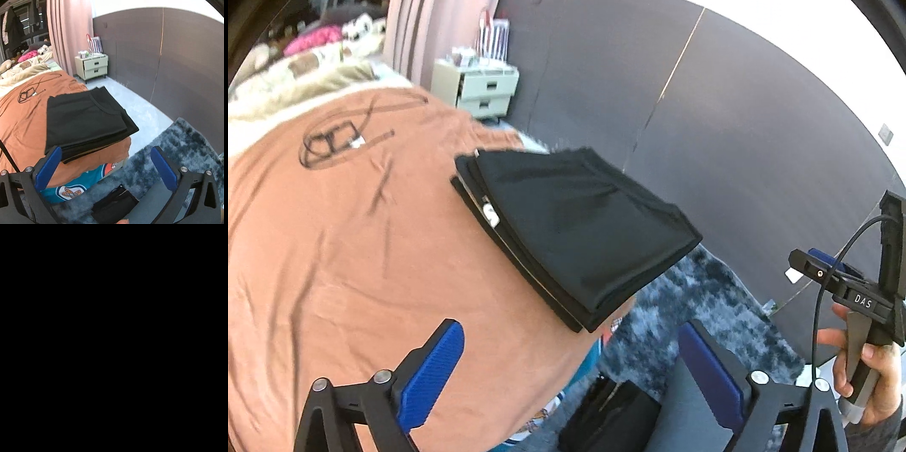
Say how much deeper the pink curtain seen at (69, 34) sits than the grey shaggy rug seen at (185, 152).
The pink curtain seen at (69, 34) sits 0.5 meters further back.
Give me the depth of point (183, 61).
0.9 meters from the camera.
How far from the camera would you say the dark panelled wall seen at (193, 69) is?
Somewhere near 0.8 meters.
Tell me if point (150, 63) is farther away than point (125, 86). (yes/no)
No
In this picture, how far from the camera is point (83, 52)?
That's 1.7 meters.
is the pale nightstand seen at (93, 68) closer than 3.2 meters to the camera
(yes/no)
Yes
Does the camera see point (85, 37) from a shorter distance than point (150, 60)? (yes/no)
No
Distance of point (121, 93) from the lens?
I'd estimate 1.7 meters.
